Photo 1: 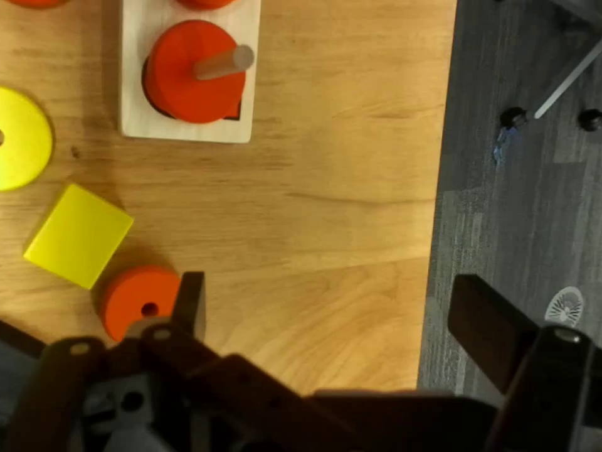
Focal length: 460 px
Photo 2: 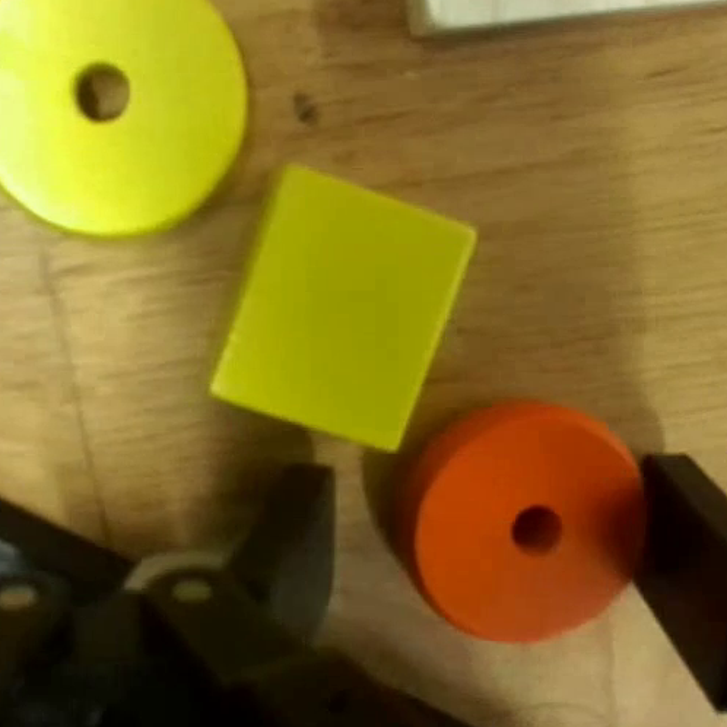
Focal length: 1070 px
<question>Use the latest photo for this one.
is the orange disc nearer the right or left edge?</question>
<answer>right</answer>
